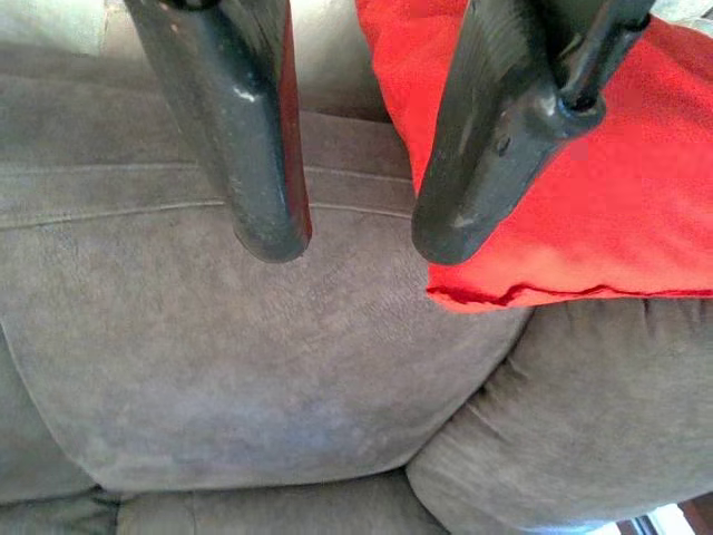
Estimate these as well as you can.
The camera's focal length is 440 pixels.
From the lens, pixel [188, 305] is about 35 cm away.
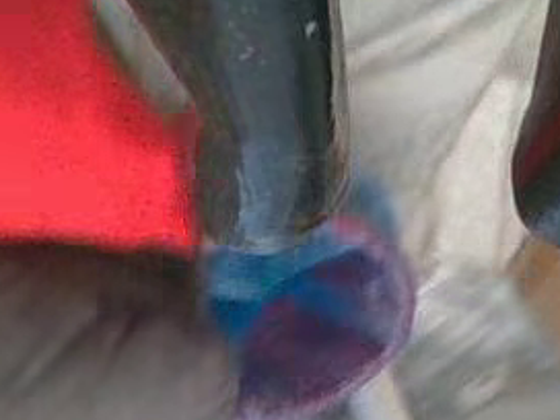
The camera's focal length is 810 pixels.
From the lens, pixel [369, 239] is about 71 cm away.
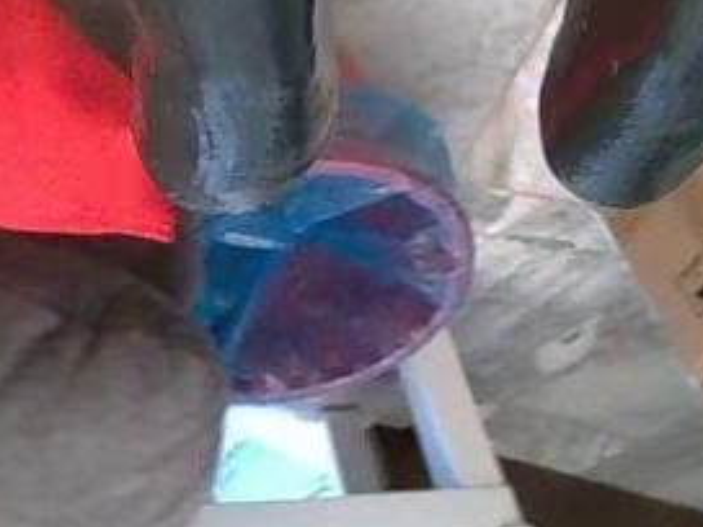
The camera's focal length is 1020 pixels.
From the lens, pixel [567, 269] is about 125 cm away.
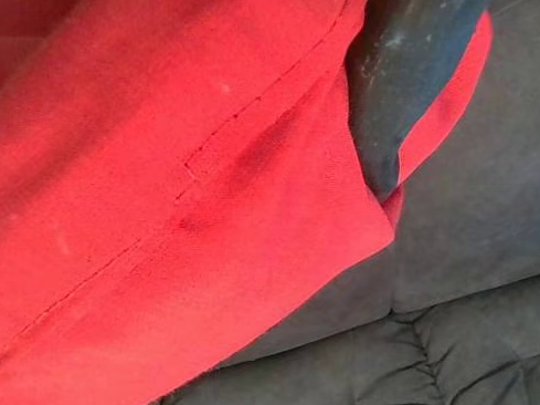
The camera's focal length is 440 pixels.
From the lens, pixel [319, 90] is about 6 cm away.
